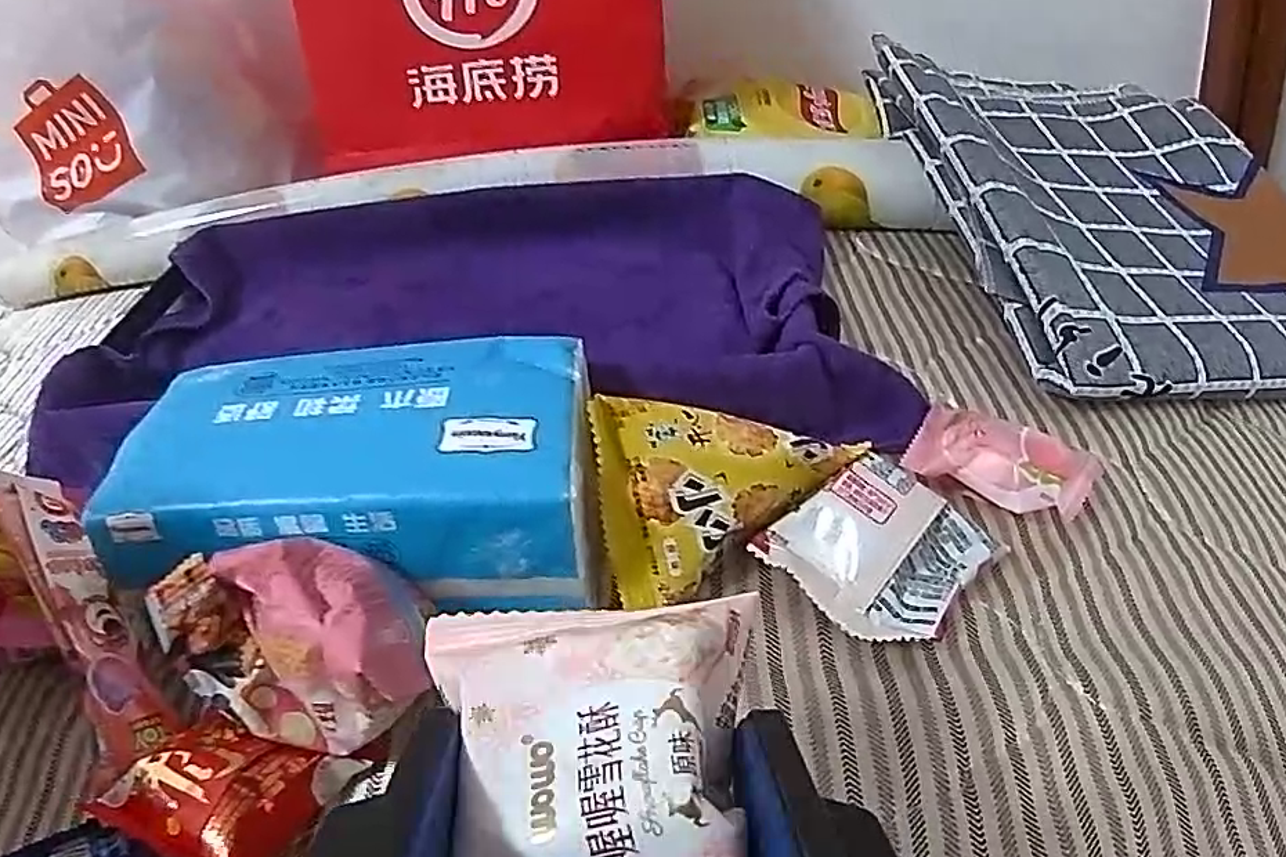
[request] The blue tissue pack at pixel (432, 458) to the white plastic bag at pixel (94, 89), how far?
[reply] 43.2 cm
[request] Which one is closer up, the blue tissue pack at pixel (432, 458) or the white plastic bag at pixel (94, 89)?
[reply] the blue tissue pack
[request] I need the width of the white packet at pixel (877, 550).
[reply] 5.5 cm
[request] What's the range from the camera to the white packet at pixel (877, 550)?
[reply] 24.9 cm
